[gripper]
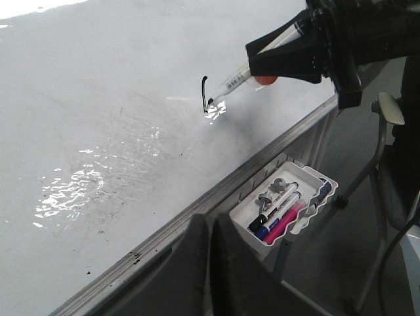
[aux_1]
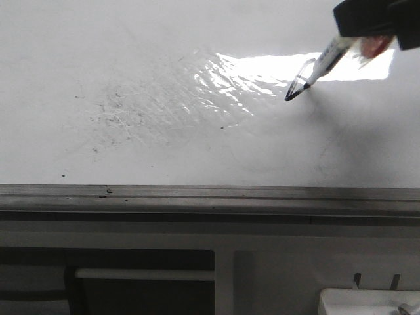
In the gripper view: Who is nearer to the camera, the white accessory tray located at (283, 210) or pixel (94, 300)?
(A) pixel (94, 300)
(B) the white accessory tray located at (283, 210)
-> A
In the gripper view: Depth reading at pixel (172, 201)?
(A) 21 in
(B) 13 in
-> B
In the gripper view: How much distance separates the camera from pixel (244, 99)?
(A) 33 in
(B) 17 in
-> B
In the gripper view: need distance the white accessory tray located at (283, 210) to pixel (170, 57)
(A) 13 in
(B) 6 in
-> A
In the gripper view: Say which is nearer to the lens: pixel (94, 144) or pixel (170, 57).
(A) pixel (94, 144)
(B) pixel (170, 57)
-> A
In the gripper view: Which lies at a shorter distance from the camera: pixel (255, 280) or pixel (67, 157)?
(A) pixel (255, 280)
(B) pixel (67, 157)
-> A
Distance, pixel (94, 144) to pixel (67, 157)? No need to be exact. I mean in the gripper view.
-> 1 in.
